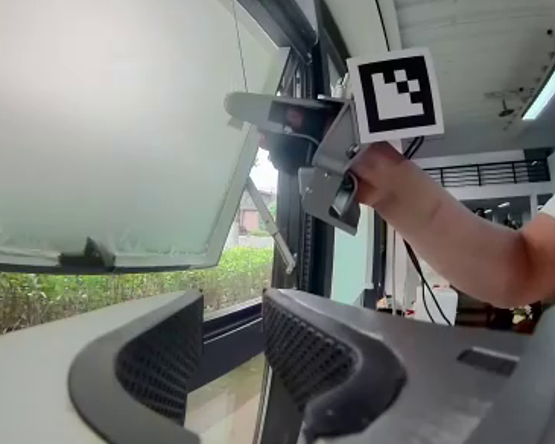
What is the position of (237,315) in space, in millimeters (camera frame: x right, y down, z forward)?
(-60, 154, 367)

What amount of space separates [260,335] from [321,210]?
302 mm

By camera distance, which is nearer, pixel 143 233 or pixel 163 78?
pixel 163 78

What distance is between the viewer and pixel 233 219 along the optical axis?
70.1 centimetres

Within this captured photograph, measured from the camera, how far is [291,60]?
2.117ft

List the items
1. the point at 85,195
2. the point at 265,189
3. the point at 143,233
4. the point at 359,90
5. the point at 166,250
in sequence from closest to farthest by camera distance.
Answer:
the point at 359,90 → the point at 85,195 → the point at 143,233 → the point at 166,250 → the point at 265,189

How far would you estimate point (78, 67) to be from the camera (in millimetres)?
252

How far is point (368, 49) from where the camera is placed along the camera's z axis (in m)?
1.44

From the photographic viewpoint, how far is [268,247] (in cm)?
68.1

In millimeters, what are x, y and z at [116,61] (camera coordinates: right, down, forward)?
(-304, -306, 303)

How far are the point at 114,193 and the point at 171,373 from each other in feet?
1.52

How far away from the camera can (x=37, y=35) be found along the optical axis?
167 mm

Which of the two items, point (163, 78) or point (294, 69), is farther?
point (294, 69)

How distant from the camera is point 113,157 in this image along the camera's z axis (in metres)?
0.38

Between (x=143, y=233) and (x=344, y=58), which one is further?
(x=344, y=58)

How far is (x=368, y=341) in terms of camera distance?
0.07 m

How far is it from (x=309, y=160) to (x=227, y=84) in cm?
48.9

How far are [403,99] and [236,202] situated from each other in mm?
595

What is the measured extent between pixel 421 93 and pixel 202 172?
560 mm

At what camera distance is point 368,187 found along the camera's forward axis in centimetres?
21.4

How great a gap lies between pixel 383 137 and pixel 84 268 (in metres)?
0.54

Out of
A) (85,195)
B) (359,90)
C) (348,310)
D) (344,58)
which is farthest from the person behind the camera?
(344,58)

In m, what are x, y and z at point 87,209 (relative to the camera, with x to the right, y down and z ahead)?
(-0.385, -0.013, 0.371)
